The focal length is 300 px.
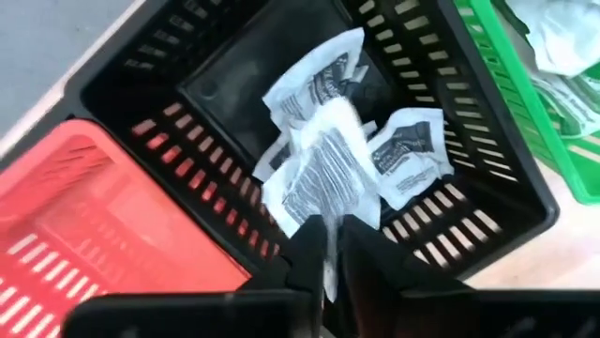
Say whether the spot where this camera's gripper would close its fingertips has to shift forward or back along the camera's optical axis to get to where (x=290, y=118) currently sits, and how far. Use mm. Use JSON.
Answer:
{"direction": "forward", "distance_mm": 27}

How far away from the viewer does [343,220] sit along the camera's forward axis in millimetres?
102

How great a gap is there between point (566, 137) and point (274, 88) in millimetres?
132

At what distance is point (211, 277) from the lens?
7.33 inches

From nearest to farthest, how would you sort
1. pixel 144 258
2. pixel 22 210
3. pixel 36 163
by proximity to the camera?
pixel 36 163 < pixel 22 210 < pixel 144 258

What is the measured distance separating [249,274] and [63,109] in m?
0.09

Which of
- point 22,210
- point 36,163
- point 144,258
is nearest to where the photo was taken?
point 36,163

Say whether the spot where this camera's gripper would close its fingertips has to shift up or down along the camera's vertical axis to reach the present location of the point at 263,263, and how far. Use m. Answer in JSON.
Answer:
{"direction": "down", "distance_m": 0.019}

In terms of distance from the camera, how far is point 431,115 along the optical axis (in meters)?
0.13

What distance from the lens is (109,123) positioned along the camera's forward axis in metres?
0.10

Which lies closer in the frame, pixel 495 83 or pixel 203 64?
pixel 495 83

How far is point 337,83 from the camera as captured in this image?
136 mm

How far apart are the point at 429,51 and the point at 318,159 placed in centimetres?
5.8

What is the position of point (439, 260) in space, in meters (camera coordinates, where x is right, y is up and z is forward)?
(0.063, -0.041, 0.140)

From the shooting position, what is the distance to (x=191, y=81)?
14.1 centimetres

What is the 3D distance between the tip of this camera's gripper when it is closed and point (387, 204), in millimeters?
73

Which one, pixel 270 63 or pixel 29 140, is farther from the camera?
pixel 270 63

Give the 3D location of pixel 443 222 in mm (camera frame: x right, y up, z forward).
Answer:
(70, -25, 151)

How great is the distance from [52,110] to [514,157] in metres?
0.16

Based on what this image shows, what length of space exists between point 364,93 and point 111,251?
16.6 cm

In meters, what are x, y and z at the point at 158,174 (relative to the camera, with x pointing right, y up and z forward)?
(-0.050, -0.001, 0.105)

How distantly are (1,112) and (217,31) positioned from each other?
11.9 cm

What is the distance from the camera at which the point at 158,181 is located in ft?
0.34

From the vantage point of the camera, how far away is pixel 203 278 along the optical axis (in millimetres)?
186

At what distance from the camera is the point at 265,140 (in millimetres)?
155

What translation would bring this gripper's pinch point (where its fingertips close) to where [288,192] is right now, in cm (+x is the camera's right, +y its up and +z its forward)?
(-1.5, 1.2, -0.1)

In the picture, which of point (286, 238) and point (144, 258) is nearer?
point (286, 238)
